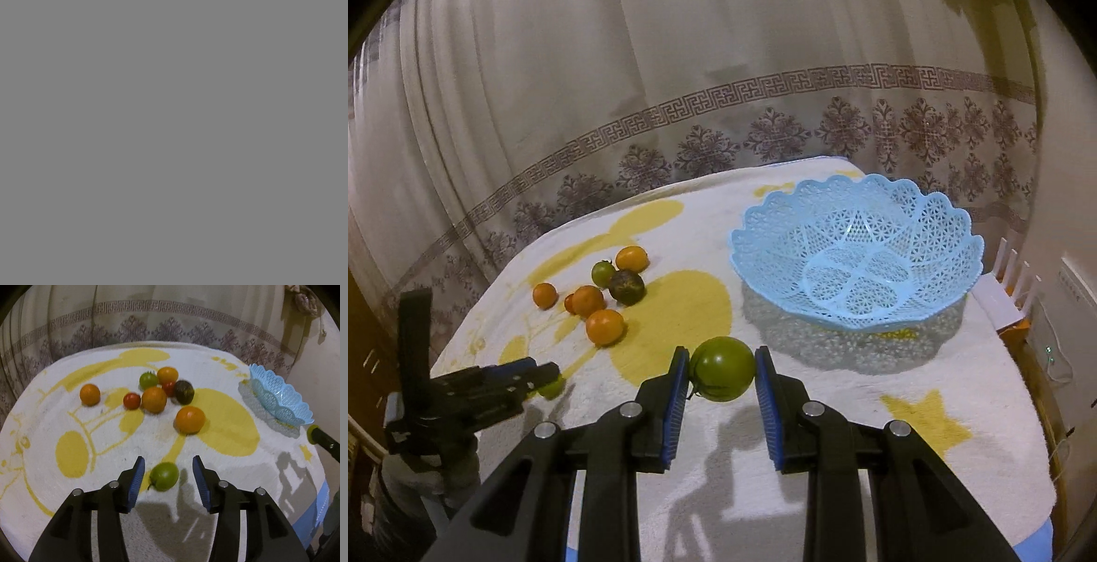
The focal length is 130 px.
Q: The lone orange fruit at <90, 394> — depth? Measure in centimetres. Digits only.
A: 18.0
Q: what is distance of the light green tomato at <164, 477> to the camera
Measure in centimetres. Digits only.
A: 11.8
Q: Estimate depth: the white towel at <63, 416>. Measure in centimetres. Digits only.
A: 16.8
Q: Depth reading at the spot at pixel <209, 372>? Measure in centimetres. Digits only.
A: 30.5
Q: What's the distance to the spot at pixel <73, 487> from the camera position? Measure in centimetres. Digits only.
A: 11.0
